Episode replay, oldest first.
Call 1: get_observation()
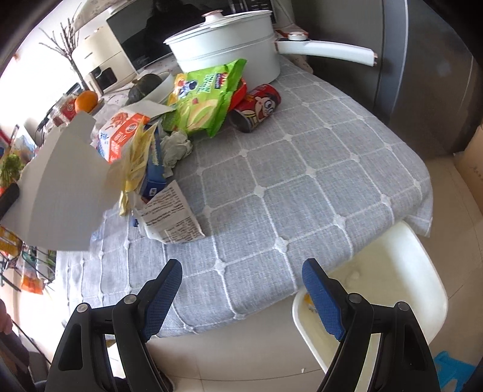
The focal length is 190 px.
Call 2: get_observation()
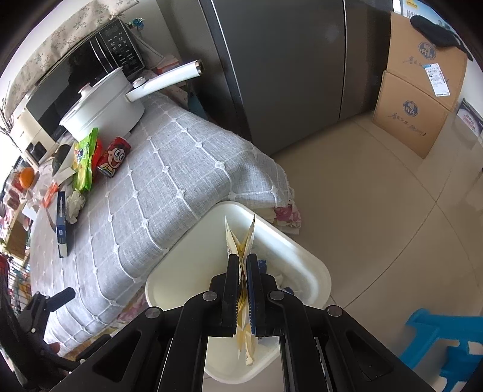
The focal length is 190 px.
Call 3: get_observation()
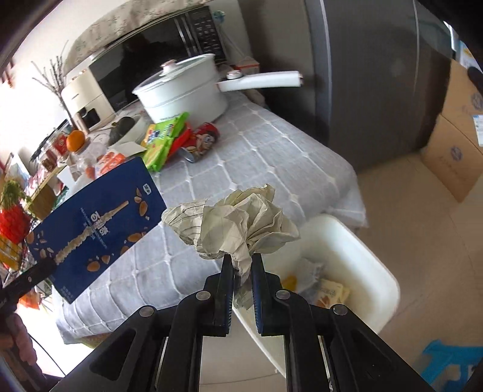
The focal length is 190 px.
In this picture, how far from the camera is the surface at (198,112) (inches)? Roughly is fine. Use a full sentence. From the viewpoint of this photo, the surface at (198,112) is 16 inches away.
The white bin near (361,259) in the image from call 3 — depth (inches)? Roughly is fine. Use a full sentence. The range from the camera to the white bin near (361,259) in the image from call 3 is 10 inches.
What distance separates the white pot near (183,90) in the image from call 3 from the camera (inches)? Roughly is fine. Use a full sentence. The picture puts the white pot near (183,90) in the image from call 3 at a depth of 13 inches.
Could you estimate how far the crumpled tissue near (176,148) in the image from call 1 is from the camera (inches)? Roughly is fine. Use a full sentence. Measured from the camera, the crumpled tissue near (176,148) in the image from call 1 is 10 inches away.
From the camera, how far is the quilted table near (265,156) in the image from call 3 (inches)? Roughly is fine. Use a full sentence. As far as I can tell, the quilted table near (265,156) in the image from call 3 is 13 inches from the camera.
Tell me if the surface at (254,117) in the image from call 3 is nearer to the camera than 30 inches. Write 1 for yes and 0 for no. 1
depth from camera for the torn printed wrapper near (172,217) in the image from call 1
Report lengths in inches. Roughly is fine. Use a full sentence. The depth of the torn printed wrapper near (172,217) in the image from call 1 is 8 inches.
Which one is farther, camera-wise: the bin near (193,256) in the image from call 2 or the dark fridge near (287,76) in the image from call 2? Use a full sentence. Ranking the bin near (193,256) in the image from call 2 and the dark fridge near (287,76) in the image from call 2 by depth, the farther comes out as the dark fridge.
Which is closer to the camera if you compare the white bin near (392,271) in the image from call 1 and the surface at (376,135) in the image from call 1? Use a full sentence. Between the white bin near (392,271) in the image from call 1 and the surface at (376,135) in the image from call 1, the one closer to the camera is the surface at (376,135) in the image from call 1.
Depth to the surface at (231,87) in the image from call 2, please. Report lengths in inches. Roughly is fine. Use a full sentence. The picture puts the surface at (231,87) in the image from call 2 at a depth of 16 inches.
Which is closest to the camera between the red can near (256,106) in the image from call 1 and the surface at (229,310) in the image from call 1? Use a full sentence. Checking the red can near (256,106) in the image from call 1 against the surface at (229,310) in the image from call 1, the one with less depth is the surface at (229,310) in the image from call 1.
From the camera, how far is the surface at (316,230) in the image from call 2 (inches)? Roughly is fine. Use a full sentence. The depth of the surface at (316,230) in the image from call 2 is 20 inches.
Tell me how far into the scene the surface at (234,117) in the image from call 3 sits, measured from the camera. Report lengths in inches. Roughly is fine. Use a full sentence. The distance between the lens and the surface at (234,117) in the image from call 3 is 18 inches.
